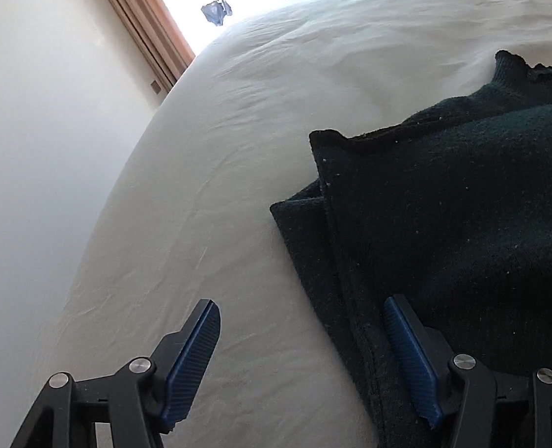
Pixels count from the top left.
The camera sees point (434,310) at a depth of 102 mm.
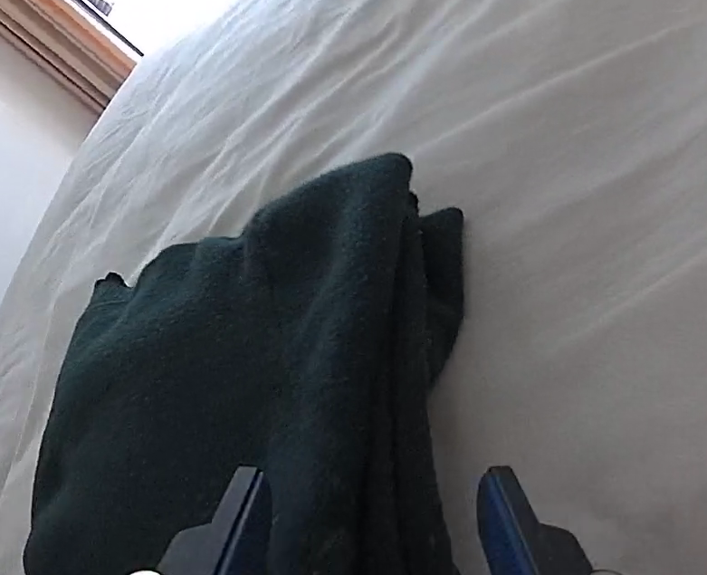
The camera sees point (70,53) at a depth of 1937 mm.
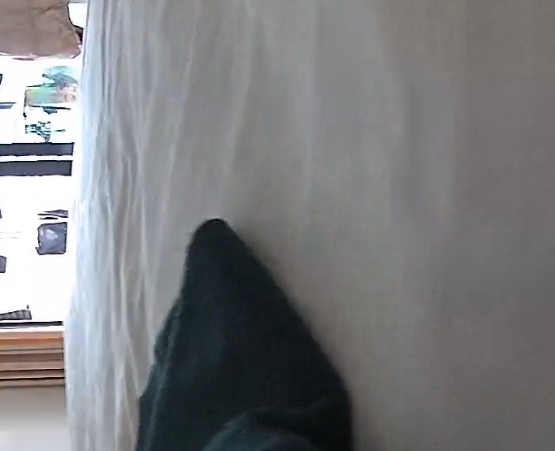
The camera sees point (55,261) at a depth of 3372 mm.
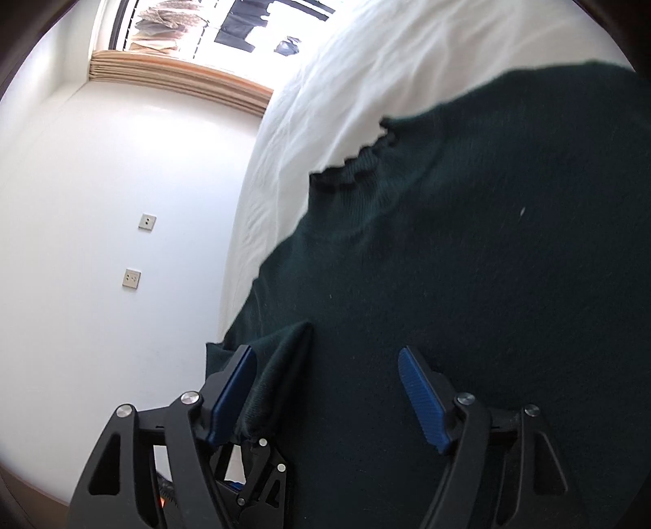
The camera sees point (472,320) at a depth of 93 mm.
